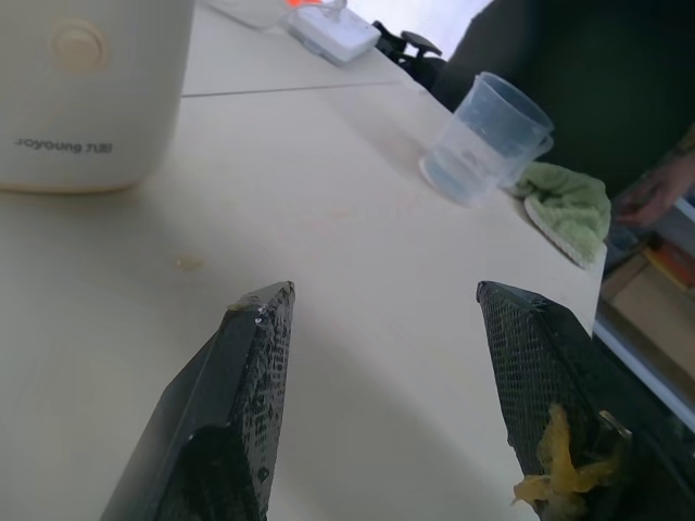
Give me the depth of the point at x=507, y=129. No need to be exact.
Looks like 39cm.

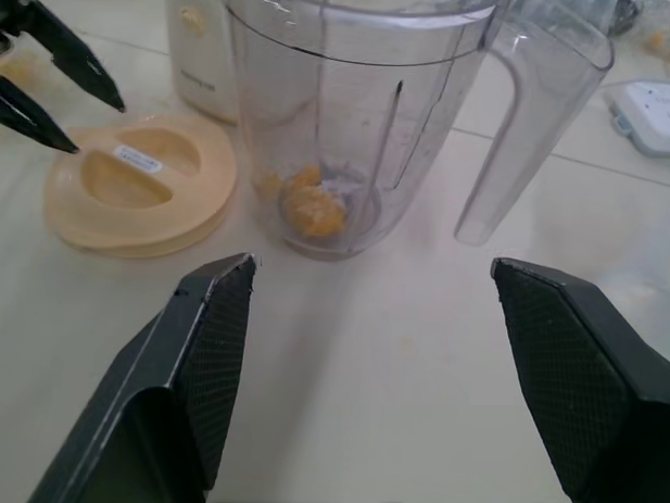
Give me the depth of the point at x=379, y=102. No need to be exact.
Looks like 16cm.

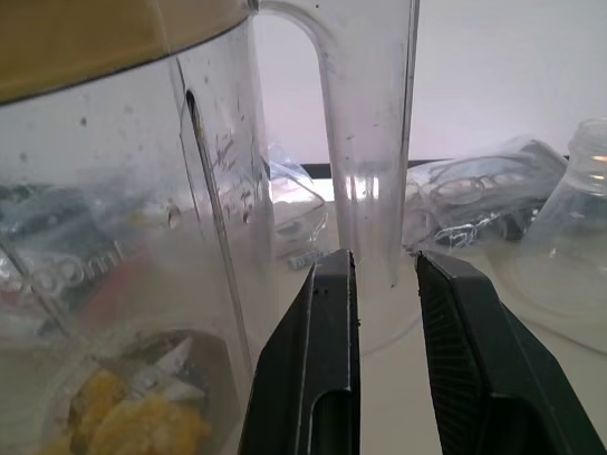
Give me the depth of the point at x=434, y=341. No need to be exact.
Looks like 8cm.

